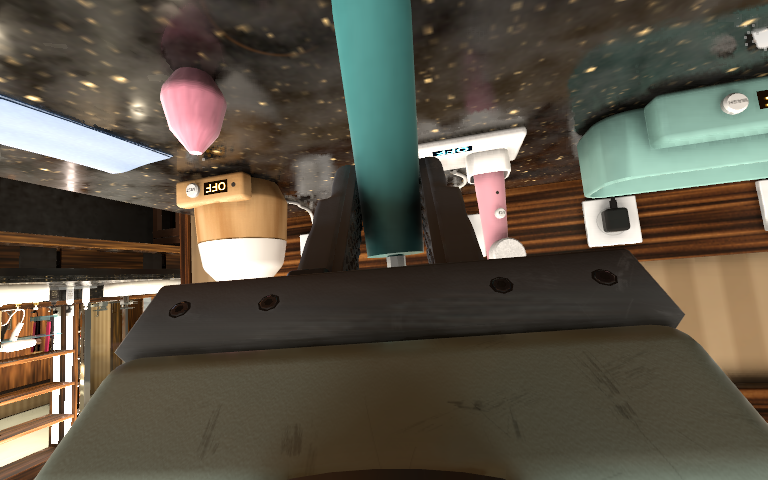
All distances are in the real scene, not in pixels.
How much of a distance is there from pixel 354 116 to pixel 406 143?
0.025 m

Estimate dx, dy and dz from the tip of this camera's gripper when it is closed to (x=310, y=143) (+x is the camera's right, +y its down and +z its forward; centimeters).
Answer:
(-8.2, -7.6, 20.4)

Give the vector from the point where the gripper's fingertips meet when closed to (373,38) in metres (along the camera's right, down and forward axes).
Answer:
(-0.007, -0.052, -0.025)

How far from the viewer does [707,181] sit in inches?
15.47

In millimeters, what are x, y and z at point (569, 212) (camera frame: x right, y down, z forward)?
(341, -51, 622)

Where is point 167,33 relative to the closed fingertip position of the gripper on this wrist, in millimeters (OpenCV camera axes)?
(-128, -91, 34)

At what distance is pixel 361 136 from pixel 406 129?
0.061ft

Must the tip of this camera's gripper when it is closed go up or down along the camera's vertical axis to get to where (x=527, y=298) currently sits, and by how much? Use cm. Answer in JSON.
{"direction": "down", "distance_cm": 4.0}

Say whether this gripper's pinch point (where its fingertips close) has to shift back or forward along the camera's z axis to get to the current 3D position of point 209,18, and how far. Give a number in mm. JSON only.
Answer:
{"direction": "forward", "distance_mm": 26}

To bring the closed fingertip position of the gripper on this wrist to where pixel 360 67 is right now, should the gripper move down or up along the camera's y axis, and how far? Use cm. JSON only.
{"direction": "up", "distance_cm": 4.1}

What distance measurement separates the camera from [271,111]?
0.292 meters

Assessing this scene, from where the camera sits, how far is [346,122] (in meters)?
0.324

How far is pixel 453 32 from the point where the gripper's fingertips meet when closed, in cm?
12.3

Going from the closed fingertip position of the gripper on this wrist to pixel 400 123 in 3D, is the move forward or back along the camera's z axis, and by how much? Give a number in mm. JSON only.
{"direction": "back", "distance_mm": 26}

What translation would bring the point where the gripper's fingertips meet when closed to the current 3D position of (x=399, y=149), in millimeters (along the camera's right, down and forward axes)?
(3, -7, -27)

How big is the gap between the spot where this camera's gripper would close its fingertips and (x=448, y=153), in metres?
0.256

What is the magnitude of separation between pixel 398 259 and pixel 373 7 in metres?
0.102

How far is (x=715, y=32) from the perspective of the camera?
235 millimetres

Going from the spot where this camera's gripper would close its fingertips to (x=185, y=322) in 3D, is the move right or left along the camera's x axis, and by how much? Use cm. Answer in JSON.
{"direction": "left", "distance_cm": 4.6}

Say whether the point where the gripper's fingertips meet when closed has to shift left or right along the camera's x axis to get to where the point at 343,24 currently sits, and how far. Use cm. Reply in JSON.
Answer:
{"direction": "left", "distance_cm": 2.0}
